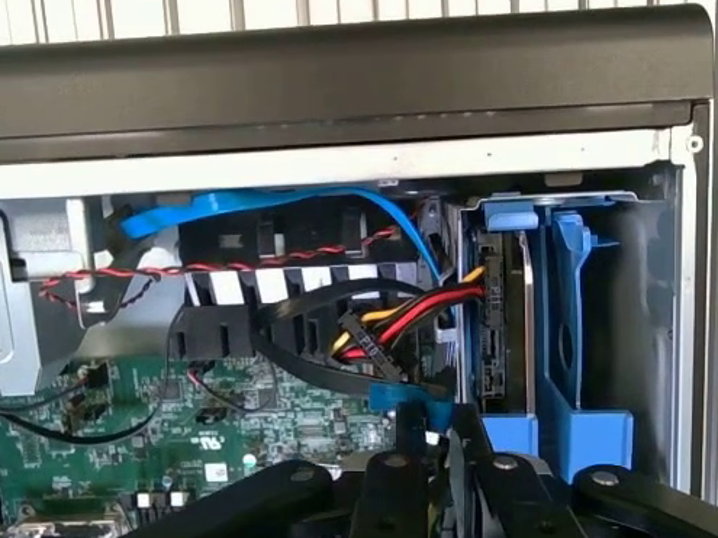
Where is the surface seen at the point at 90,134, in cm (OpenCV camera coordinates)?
(-8.2, -4.2, 17.9)

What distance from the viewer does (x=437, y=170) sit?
0.171 meters

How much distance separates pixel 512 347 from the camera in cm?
19.5

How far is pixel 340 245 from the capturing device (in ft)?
0.787

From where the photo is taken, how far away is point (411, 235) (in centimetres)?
23.4

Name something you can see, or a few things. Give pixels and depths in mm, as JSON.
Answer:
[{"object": "disk", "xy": [499, 316], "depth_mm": 192}]

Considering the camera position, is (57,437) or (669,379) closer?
(669,379)

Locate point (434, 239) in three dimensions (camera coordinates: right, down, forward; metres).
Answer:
(0.034, -0.013, 0.252)

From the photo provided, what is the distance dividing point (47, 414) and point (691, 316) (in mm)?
358

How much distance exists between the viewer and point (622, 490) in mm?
97

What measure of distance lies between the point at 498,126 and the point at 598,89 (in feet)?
0.101

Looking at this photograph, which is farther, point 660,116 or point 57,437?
point 57,437

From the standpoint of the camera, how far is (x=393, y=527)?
0.084 metres

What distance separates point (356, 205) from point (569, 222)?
0.287ft

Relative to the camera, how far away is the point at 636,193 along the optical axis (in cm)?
18.0

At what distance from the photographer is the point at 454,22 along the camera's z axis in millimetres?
168

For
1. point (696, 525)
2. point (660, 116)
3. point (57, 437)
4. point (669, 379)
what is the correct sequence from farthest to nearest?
1. point (57, 437)
2. point (669, 379)
3. point (660, 116)
4. point (696, 525)

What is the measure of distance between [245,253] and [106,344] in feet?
0.538
